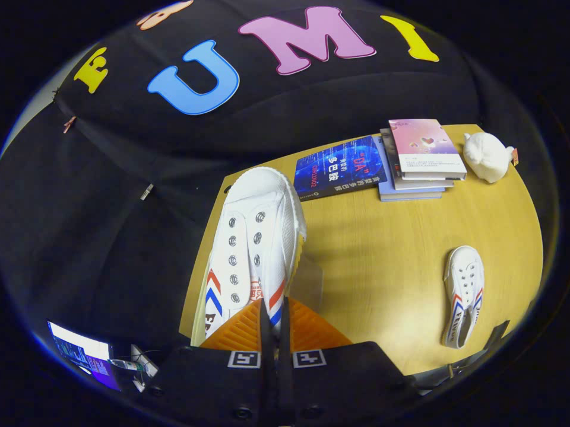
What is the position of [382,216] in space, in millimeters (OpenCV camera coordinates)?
(229, 5, 420)

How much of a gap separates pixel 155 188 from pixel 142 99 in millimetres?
599

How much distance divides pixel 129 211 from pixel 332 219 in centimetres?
99.0

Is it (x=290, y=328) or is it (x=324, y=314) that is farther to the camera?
(x=324, y=314)

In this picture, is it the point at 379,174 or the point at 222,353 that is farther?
the point at 379,174

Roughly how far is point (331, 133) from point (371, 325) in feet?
2.372

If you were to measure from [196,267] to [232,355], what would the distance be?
68.9 centimetres

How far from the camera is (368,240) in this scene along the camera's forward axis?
1.333 feet

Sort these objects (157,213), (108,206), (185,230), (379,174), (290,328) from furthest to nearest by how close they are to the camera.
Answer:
(185,230) → (157,213) → (108,206) → (379,174) → (290,328)

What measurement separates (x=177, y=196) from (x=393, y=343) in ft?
3.920

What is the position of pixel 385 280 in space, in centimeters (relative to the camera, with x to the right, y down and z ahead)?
(20.7, 15.4, 33.6)

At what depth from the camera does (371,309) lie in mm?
316

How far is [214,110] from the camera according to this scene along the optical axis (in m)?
0.613

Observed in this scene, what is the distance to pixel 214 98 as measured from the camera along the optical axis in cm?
56.2

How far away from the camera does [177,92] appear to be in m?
0.514

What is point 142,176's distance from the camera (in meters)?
0.863

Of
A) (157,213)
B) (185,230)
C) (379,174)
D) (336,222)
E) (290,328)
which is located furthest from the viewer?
(185,230)

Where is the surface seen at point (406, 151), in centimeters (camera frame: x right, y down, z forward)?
(28.6, -17.0, 37.3)

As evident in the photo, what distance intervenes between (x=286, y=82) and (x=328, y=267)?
651 millimetres

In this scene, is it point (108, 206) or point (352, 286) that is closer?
point (352, 286)

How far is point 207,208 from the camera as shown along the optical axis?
3.597 ft

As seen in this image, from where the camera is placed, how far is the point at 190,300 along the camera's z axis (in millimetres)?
570

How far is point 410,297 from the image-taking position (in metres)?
0.287
